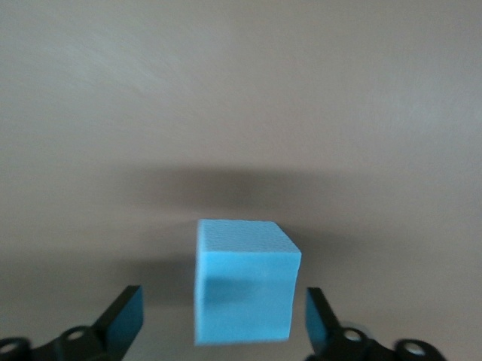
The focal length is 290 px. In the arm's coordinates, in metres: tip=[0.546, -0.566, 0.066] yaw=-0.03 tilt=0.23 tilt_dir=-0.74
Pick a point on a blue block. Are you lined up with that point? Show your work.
Blue block: pixel (245, 280)
Where the gripper would land: (225, 293)
Gap right in the image ≈ 0.011 m
Gap up in the image ≈ 0.012 m
Image right, in the arm's axes = (cos(yaw), sin(yaw)) = (cos(-0.03), sin(-0.03)) = (1.000, -0.030)
Image up, in the arm's axes = (-sin(yaw), cos(yaw)) = (0.030, 1.000)
Move = gap right × image right + gap up × image up = 0.011 × (1.000, -0.030) + 0.012 × (0.030, 1.000) = (0.011, 0.012) m
Goal = tip + move = (0.546, -0.566) + (0.011, 0.012) = (0.557, -0.554) m
Distance to move = √(0.011² + 0.012²) = 0.016 m
Lined up (within 0.02 m)? 0.016 < 0.02, so yes
